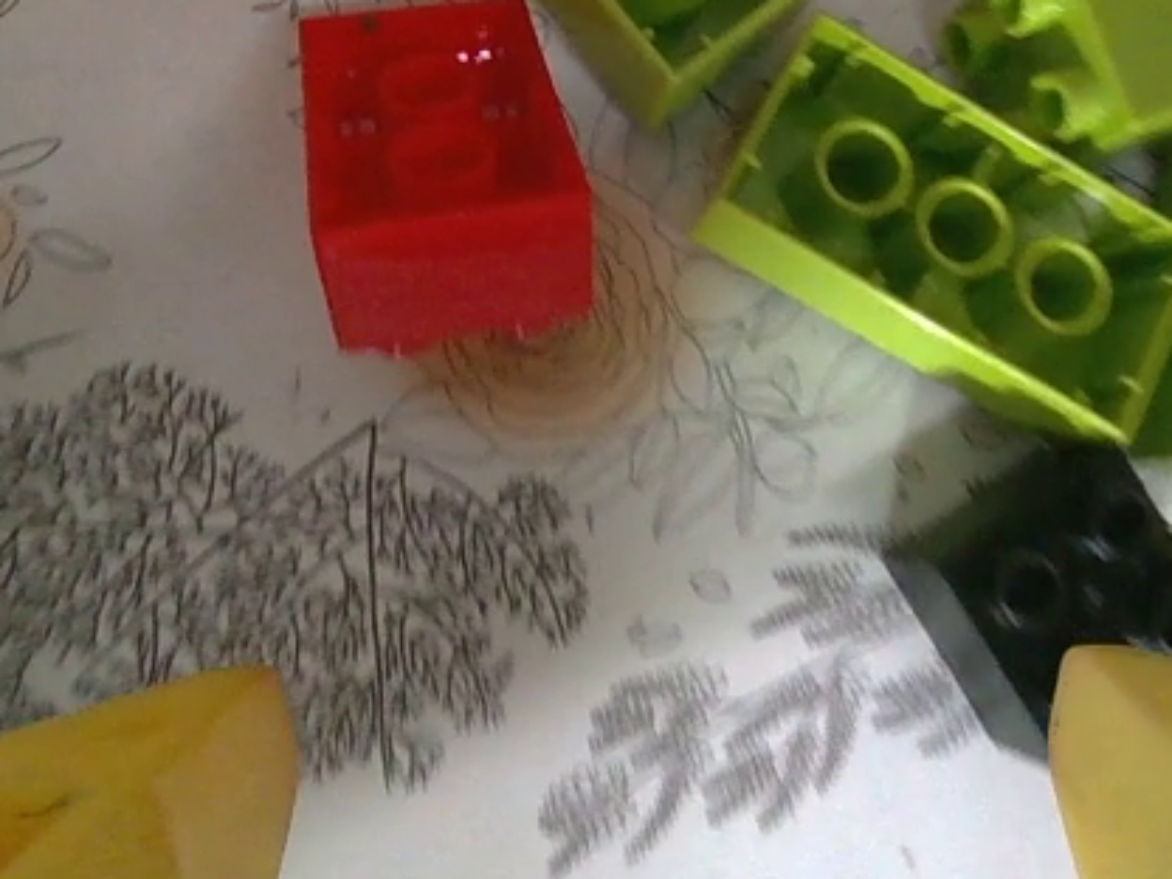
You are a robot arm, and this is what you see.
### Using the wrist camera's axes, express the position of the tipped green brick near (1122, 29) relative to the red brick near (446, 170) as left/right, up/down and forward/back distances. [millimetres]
87 millimeters to the right, then 21 millimeters up, then 19 millimeters forward

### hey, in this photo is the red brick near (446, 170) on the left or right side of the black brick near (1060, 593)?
left

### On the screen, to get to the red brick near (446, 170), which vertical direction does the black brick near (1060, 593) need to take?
up

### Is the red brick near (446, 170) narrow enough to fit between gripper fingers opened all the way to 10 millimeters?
no

